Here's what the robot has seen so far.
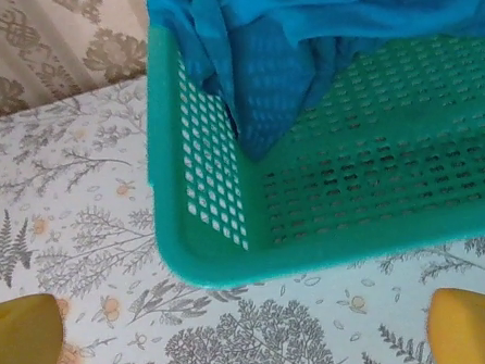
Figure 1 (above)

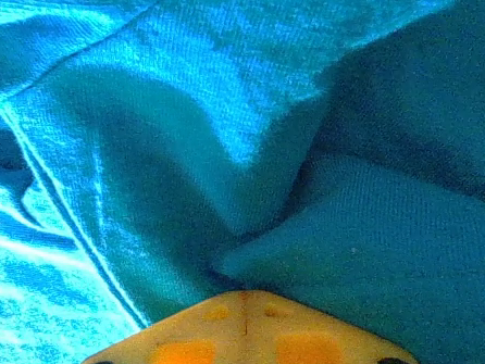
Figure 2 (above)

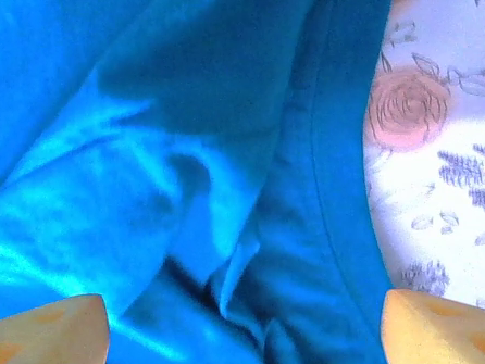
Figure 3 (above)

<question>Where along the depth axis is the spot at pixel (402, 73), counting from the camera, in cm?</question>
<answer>About 12.4 cm from the camera.</answer>
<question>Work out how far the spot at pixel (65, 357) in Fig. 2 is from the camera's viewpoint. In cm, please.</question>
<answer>The camera is 14.5 cm from the spot at pixel (65, 357) in Fig. 2.</answer>
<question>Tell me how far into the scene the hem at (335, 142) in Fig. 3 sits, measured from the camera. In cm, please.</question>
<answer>The camera is 13.4 cm from the hem at (335, 142) in Fig. 3.</answer>
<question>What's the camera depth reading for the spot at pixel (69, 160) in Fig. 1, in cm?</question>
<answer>Its depth is about 39.7 cm.</answer>
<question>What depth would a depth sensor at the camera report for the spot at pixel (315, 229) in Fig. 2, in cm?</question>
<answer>About 7.9 cm from the camera.</answer>
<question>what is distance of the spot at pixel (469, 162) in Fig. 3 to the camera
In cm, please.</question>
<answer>13.3 cm, roughly.</answer>
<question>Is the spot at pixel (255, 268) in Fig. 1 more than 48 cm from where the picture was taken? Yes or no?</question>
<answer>no</answer>
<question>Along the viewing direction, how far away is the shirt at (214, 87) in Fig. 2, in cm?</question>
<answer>8.1 cm, roughly.</answer>
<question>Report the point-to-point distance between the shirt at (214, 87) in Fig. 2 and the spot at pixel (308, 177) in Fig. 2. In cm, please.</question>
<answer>2.7 cm</answer>
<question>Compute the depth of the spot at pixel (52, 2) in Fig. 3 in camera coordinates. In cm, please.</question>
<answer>11.9 cm from the camera.</answer>
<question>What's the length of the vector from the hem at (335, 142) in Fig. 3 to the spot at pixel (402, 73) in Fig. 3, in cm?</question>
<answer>Roughly 2.9 cm in a straight line.</answer>
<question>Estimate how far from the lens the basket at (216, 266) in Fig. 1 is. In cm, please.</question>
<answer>Depth: 19.9 cm.</answer>
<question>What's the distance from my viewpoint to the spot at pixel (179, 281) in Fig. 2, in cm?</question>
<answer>Close to 9.5 cm.</answer>
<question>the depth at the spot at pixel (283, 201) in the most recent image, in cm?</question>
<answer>The depth is 13.8 cm.</answer>
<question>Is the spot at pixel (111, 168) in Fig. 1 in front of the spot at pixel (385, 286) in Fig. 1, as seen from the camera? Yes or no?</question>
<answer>no</answer>
